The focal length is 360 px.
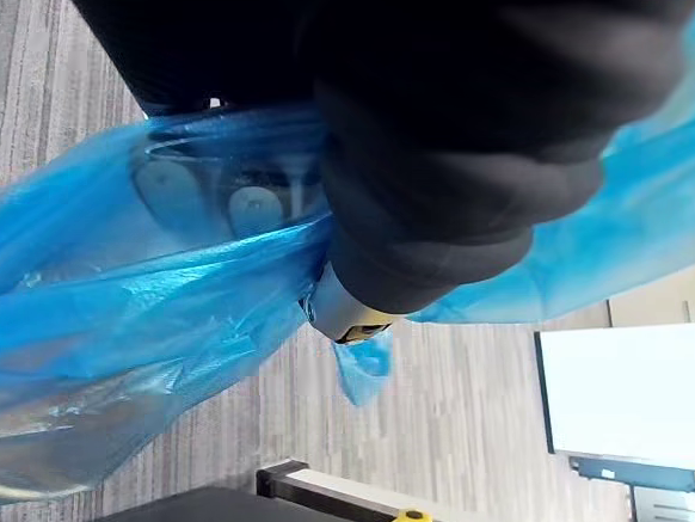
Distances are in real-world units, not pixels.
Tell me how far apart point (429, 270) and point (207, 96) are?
2.49 inches

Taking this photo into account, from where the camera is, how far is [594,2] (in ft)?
0.138

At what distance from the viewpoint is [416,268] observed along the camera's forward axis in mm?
78

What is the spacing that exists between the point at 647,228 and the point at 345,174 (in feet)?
0.276

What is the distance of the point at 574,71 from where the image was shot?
0.046m

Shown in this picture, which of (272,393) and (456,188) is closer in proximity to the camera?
(456,188)

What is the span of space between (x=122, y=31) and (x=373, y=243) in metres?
0.063

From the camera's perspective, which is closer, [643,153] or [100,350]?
[643,153]

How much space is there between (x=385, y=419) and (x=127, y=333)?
1008 millimetres

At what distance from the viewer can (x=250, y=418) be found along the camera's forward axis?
0.766 meters

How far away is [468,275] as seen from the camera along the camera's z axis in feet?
0.274

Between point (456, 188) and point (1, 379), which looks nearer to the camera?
point (456, 188)

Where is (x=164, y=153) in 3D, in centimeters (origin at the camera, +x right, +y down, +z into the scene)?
(-4.7, -2.8, 9.4)

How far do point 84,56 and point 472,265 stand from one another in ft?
2.562

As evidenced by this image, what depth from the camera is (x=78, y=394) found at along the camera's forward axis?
11.6 cm

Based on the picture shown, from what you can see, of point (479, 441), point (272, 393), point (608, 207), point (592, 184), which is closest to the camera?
point (592, 184)

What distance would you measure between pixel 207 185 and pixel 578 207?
90 mm

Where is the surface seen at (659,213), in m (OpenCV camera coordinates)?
(0.077, -0.012, 0.091)

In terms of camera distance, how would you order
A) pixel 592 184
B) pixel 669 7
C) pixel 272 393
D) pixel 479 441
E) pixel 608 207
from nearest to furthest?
pixel 669 7, pixel 592 184, pixel 608 207, pixel 272 393, pixel 479 441

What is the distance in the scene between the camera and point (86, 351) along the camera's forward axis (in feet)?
0.352

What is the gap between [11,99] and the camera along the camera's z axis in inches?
20.94

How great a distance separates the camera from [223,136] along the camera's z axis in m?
0.091

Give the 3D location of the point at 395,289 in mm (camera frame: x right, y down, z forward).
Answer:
(12, 7, 90)
